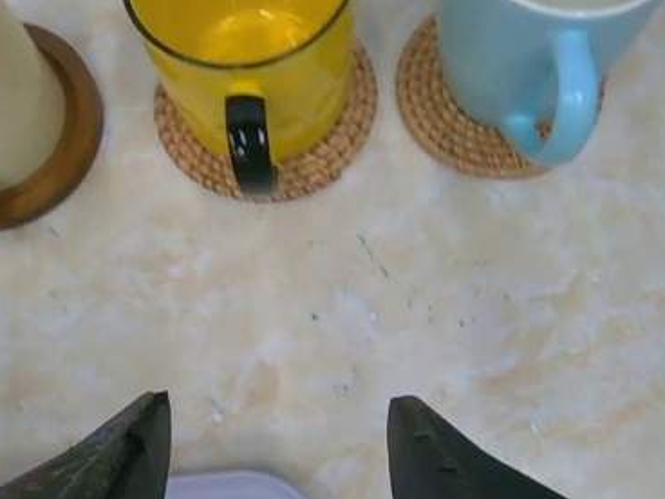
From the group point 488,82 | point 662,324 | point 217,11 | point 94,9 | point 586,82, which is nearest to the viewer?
point 586,82

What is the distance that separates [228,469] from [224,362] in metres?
0.047

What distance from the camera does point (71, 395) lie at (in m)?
0.308

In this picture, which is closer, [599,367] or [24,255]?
[599,367]

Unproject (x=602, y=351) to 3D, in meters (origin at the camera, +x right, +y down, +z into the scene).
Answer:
(0.118, 0.045, 0.312)

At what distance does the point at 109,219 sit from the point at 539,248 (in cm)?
20.1

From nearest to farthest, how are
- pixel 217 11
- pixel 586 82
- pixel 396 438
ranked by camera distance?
pixel 396 438 → pixel 586 82 → pixel 217 11

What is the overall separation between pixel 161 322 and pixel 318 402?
80 millimetres

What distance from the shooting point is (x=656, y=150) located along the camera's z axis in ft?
1.123

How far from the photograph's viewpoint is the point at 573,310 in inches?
12.53

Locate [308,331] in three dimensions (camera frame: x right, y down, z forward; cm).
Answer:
(-1.1, 3.7, 31.6)

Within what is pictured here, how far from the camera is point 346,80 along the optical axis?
315 mm

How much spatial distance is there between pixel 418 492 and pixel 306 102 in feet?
0.672

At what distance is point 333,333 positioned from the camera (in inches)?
12.44

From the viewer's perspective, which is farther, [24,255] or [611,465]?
[24,255]

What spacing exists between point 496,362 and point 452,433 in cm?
19.7

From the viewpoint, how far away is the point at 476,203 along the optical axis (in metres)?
0.335

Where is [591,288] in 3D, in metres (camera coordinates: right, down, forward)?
(0.116, 0.018, 0.321)

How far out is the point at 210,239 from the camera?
1.087 ft

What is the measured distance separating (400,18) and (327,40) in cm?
11.8

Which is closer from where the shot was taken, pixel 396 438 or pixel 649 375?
pixel 396 438

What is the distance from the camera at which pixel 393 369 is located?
0.310 meters

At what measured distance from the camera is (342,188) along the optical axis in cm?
33.8
